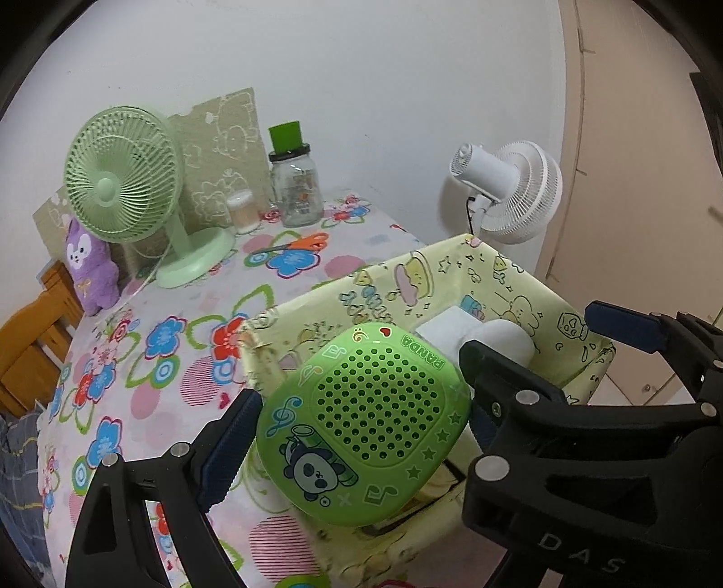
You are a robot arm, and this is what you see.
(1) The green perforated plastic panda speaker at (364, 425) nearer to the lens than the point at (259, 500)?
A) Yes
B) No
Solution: A) Yes
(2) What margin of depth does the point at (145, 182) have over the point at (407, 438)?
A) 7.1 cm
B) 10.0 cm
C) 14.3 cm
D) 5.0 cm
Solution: C) 14.3 cm
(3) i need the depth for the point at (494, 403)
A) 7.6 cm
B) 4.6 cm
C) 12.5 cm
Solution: A) 7.6 cm
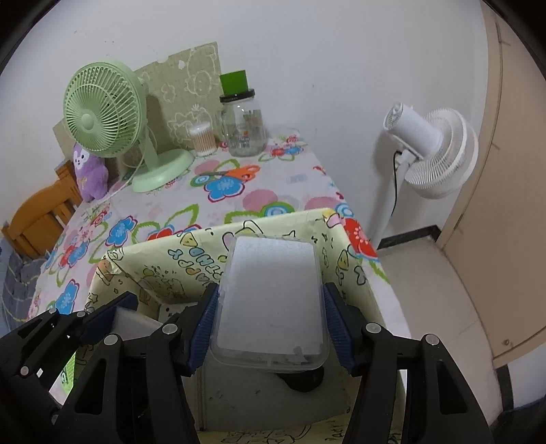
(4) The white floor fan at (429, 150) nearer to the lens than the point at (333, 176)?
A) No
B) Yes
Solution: B) Yes
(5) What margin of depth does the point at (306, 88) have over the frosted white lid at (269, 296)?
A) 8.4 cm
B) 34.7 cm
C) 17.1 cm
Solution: B) 34.7 cm
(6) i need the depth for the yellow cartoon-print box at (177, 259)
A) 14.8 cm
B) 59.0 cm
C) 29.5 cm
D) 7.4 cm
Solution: A) 14.8 cm
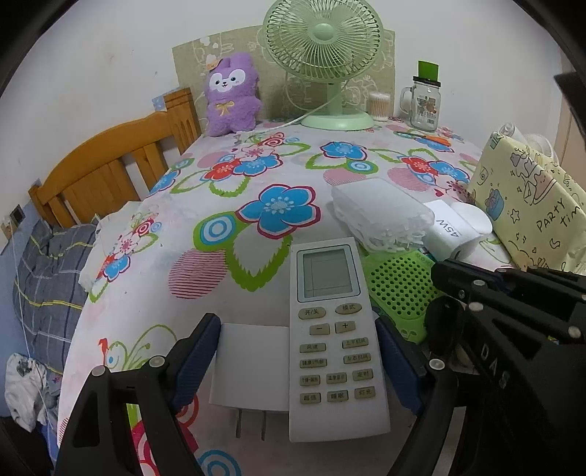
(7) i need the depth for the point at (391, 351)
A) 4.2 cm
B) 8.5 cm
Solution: B) 8.5 cm
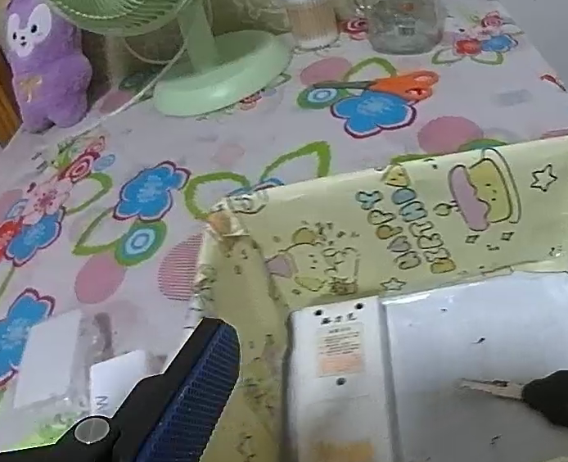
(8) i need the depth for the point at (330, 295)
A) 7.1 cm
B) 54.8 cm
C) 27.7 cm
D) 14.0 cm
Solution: C) 27.7 cm
